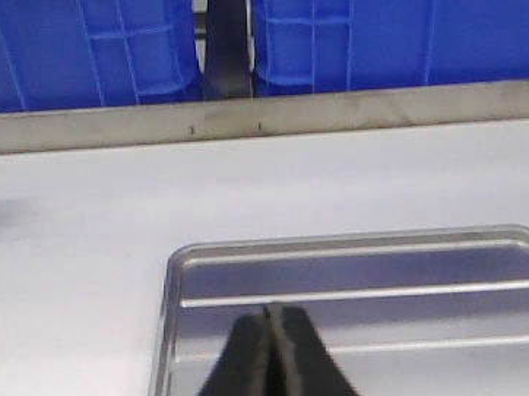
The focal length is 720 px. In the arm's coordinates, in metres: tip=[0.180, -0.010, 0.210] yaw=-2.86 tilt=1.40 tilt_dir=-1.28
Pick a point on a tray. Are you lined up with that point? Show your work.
Tray: pixel (453, 275)
Spot straight below the gripper: below the image
Offset right in the image ≈ 0.095 m
Offset up in the image ≈ 0.264 m
Image right, in the arm's axes = (cos(yaw), sin(yaw)) = (cos(-2.86), sin(-2.86)) = (-0.961, -0.278)
Image up, in the arm's axes = (-sin(yaw), cos(yaw)) = (0.278, -0.961)
Move = offset right · image right + offset up · image up = 0.095 · (-0.961, -0.278) + 0.264 · (0.278, -0.961) = (-0.018, -0.280) m
Target = tip + move = (0.180, -0.010) + (-0.018, -0.280) = (0.162, -0.290) m
Distance to move = √((-0.018)² + (-0.280)²) = 0.281 m
Lined up (within 0.02 m)? 0.281 ≥ 0.02, so no
